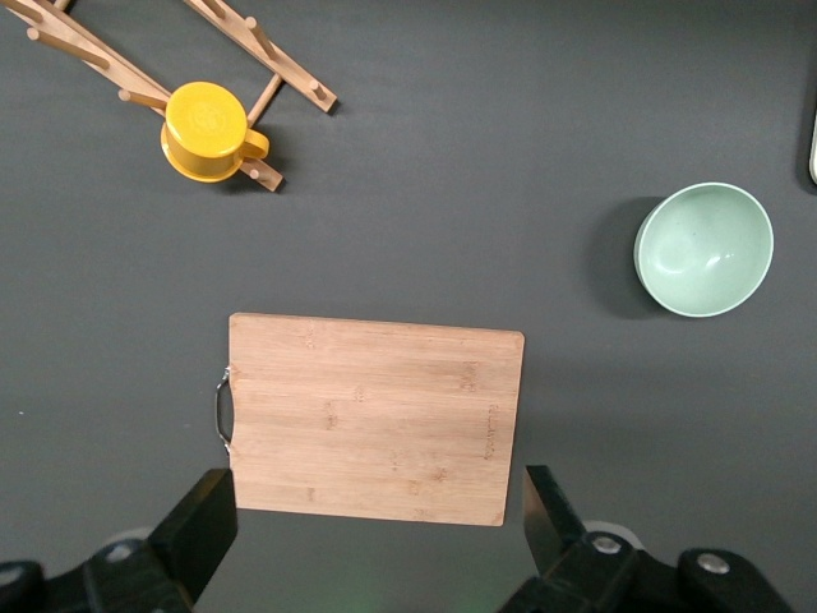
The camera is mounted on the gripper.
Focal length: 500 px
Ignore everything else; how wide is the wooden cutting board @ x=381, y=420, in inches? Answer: 12.8in
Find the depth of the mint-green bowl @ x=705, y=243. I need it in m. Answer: 0.534m
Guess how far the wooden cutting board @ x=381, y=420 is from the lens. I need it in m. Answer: 0.576m
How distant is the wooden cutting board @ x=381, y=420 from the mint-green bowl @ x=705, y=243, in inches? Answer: 16.2in
